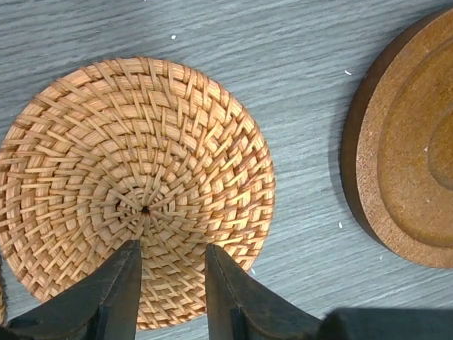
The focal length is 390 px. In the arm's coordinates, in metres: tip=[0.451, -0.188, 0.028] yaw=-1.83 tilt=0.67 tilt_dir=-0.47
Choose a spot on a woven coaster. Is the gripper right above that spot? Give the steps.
Woven coaster: pixel (137, 148)
Going straight down, the gripper lands at: (170, 250)
Offset right in the picture ≈ -0.012 m
Offset up in the picture ≈ 0.039 m
Picture right, in the arm's axes = (cos(yaw), sin(yaw)) = (cos(-1.83), sin(-1.83)) = (-0.256, -0.967)
Picture up, in the arm's axes = (-sin(yaw), cos(yaw)) = (0.967, -0.256)
Move = offset right × picture right + offset up × picture up = -0.012 × (-0.256, -0.967) + 0.039 × (0.967, -0.256) = (0.041, 0.002) m
Goal = tip + move = (0.451, -0.188) + (0.041, 0.002) = (0.492, -0.186) m
Length of the move = √(0.041² + 0.002²) = 0.041 m
Lined up (within 0.02 m)? 0.041 ≥ 0.02, so no
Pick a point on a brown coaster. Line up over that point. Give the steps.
Brown coaster: pixel (419, 149)
Going straight down, the gripper lands at: (170, 250)
Offset right in the picture ≈ 0.102 m
Offset up in the picture ≈ 0.038 m
Picture right, in the arm's axes = (cos(yaw), sin(yaw)) = (cos(-1.83), sin(-1.83)) = (-0.256, -0.967)
Picture up, in the arm's axes = (-sin(yaw), cos(yaw)) = (0.967, -0.256)
Move = offset right × picture right + offset up × picture up = 0.102 × (-0.256, -0.967) + 0.038 × (0.967, -0.256) = (0.011, -0.108) m
Goal = tip + move = (0.451, -0.188) + (0.011, -0.108) = (0.462, -0.296) m
Length of the move = √(0.011² + (-0.108)²) = 0.109 m
Lined up before moving (within 0.02 m)? 0.109 ≥ 0.02, so no
